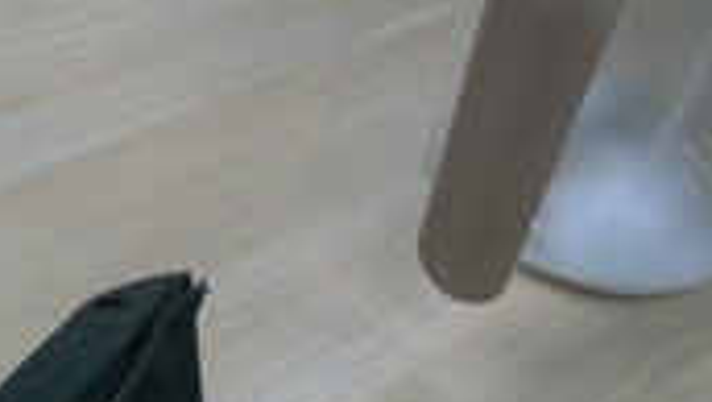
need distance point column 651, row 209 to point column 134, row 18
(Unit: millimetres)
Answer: Around 140 mm, point to point.
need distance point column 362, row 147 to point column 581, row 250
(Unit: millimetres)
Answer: Around 60 mm, point to point.
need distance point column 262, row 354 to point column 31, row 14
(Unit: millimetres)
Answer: Around 116 mm, point to point.
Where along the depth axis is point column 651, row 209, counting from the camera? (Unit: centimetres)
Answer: Maybe 16.8 cm.
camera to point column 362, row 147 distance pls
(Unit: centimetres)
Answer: Depth: 21.2 cm.
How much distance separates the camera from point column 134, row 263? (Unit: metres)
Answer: That's 0.178 m.
